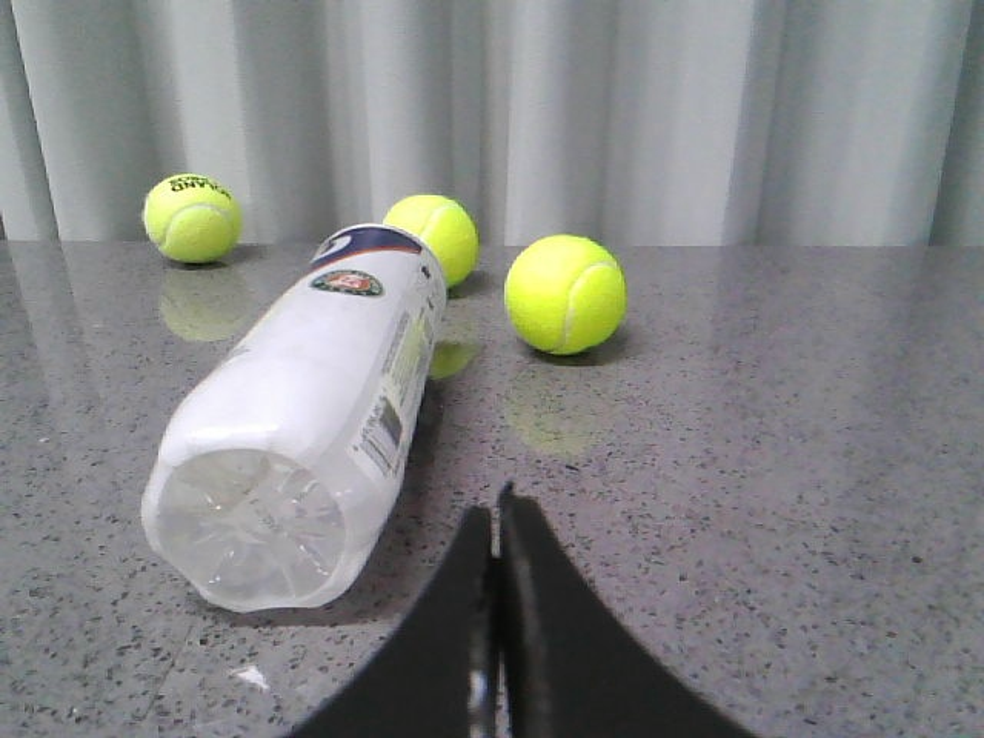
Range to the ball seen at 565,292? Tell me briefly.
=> The ball seen at 565,292 is at a depth of 391 mm.
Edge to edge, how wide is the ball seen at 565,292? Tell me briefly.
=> The width of the ball seen at 565,292 is 66 mm.
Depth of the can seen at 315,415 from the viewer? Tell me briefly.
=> From where the picture was taken, the can seen at 315,415 is about 219 mm away.
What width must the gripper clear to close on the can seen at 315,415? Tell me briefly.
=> To fit around the can seen at 315,415, the fingers should spread 68 mm.
